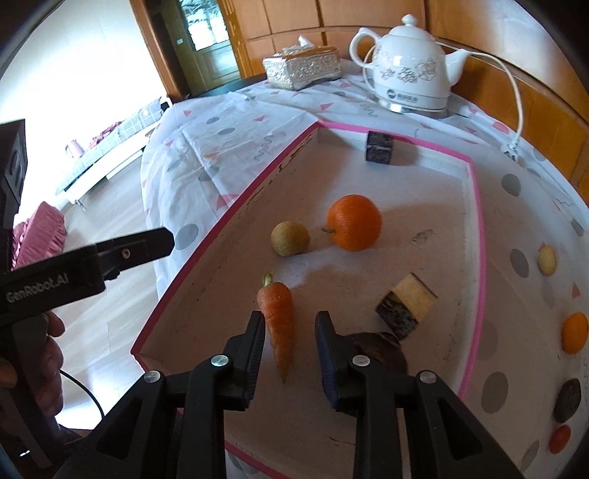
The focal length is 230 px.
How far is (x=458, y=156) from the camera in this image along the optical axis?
0.172 m

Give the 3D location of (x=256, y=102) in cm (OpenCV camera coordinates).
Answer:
(-7.2, -33.7, 41.0)

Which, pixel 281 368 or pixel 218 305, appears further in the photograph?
pixel 218 305

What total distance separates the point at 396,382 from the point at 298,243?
0.360ft

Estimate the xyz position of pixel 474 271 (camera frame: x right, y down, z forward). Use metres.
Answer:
(0.126, 0.010, 0.116)

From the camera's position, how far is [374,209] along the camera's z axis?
138 millimetres

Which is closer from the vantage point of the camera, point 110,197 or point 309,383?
point 309,383

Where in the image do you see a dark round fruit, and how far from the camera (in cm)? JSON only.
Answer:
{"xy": [383, 346], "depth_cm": 10.1}

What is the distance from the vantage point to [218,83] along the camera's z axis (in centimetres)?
291.5

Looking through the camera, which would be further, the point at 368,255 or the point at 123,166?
the point at 123,166

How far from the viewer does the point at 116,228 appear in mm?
1175

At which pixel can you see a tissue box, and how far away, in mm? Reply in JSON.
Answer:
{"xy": [302, 66], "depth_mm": 386}

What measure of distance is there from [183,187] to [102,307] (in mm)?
1077

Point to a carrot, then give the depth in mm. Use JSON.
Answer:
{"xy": [279, 316], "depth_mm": 128}

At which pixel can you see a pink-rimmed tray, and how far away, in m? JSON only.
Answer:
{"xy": [239, 203], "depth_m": 0.176}

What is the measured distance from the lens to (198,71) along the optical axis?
2.586 meters

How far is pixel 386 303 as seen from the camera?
11.2cm

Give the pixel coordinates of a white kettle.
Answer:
(408, 63)

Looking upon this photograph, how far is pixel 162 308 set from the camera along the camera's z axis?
134mm

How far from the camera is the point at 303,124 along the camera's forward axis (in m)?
0.293

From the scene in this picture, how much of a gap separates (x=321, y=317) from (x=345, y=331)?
0.118 ft

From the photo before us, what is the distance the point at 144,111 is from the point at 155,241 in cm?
218.9

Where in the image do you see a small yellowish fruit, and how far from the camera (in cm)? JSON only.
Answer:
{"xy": [289, 238], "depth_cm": 15.3}
